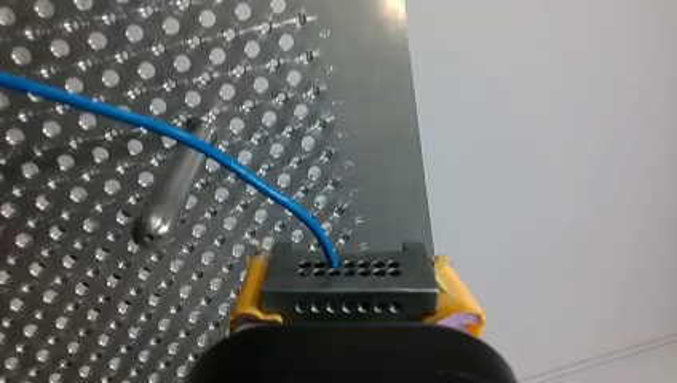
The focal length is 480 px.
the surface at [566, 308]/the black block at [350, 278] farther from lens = the surface at [566, 308]
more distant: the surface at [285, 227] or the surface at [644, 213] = the surface at [644, 213]
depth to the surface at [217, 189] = 11.8 inches
